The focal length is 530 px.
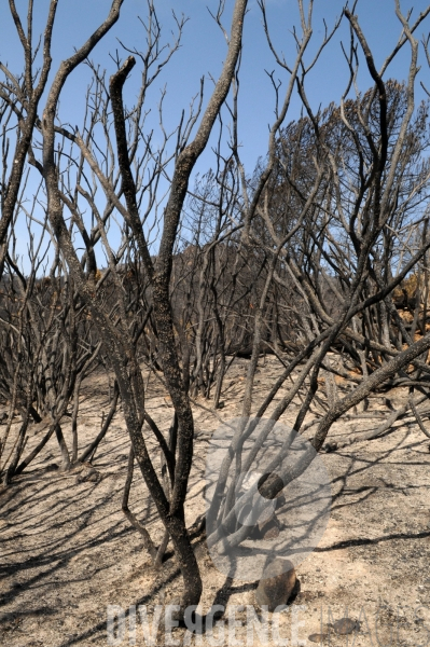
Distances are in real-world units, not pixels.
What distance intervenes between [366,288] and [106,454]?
207cm

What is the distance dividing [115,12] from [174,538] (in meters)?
1.57

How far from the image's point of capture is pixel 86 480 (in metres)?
3.07

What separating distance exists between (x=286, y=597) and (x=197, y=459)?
65.3 inches

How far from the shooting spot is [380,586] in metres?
1.71

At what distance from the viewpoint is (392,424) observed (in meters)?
3.43

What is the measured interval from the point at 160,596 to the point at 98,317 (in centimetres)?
101

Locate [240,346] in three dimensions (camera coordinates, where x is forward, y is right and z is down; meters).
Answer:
(5.87, 0.29, 0.26)

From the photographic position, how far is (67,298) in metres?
3.48

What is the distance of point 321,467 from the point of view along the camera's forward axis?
9.25ft

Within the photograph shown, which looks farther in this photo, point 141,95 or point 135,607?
point 141,95

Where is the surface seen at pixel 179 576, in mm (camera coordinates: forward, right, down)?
(1882, -127, 902)

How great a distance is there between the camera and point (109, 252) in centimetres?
181

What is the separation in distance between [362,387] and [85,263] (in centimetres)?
227

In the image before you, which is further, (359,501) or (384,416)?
(384,416)

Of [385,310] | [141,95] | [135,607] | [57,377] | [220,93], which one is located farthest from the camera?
[57,377]

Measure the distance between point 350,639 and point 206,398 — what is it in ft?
12.3

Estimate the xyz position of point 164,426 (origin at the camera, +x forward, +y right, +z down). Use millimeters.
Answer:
(4129, -397, 806)

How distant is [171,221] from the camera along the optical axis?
1305mm

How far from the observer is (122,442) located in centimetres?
382

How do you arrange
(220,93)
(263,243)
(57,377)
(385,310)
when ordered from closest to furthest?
(220,93), (263,243), (385,310), (57,377)

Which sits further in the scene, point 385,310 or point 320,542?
point 385,310

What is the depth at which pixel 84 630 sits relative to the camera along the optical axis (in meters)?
1.62
